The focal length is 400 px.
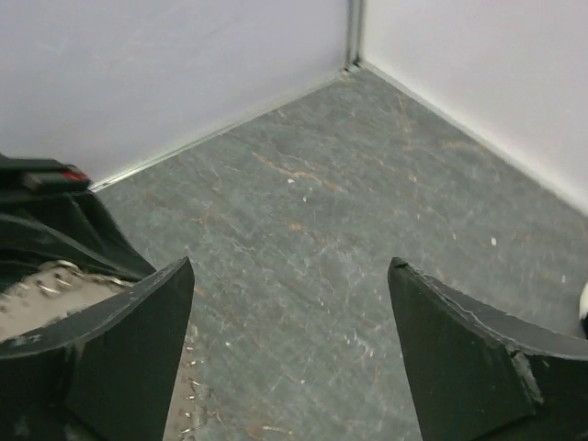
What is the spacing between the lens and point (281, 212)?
0.625 metres

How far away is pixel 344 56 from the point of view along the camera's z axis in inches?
35.67

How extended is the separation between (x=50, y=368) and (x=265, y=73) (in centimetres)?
82.2

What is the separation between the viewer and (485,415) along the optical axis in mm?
76

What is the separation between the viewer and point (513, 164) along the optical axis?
2.163 feet

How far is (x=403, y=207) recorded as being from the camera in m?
0.618

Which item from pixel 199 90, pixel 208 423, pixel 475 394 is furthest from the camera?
pixel 199 90

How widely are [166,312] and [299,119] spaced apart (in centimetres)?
68.3

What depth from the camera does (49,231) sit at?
0.743ft

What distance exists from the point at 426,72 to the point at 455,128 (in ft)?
0.426

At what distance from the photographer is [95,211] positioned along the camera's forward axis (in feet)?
0.921

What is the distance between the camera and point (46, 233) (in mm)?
225

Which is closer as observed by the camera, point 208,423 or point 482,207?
point 208,423

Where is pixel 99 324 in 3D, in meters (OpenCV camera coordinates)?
(-0.042, 0.023, 0.086)

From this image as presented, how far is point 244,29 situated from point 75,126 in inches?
13.55

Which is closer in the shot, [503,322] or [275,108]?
[503,322]

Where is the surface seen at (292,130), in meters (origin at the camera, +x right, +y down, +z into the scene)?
(-0.002, -0.170, 0.747)

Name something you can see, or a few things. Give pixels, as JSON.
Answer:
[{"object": "keyring", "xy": [32, 297]}]
